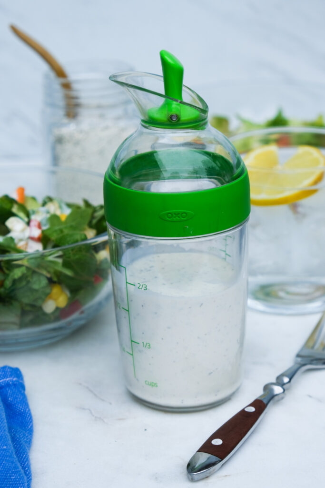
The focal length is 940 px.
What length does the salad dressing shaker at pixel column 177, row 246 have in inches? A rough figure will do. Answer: 8 inches
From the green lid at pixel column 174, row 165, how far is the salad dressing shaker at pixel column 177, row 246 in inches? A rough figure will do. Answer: 2 inches
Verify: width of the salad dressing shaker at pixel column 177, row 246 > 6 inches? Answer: nope
